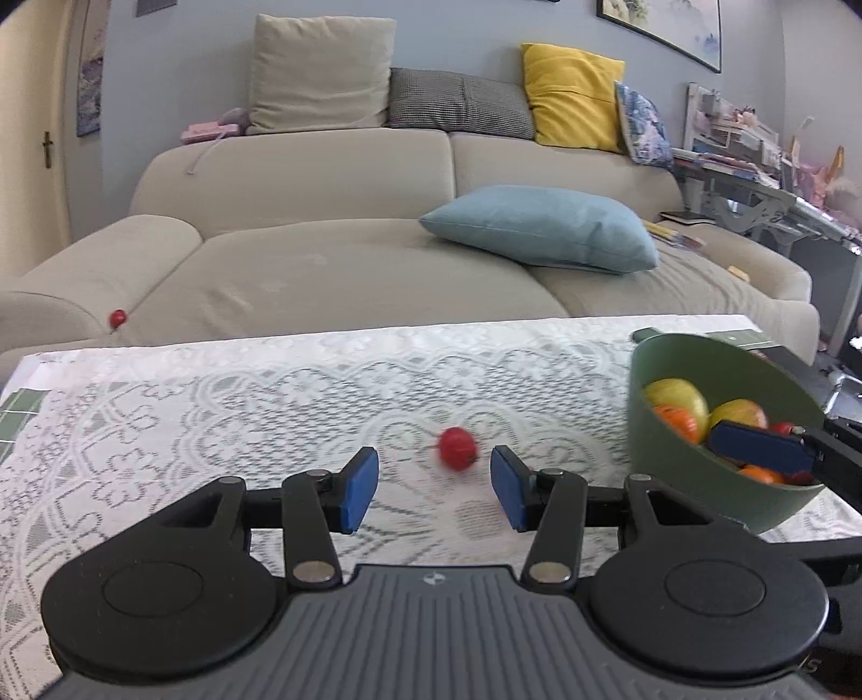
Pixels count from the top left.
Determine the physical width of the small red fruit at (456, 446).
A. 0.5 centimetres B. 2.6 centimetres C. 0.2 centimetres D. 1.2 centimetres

B. 2.6 centimetres

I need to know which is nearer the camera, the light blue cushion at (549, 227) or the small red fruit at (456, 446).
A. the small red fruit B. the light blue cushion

A. the small red fruit

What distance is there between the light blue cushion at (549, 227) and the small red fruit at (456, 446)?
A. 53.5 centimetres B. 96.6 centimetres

A. 53.5 centimetres

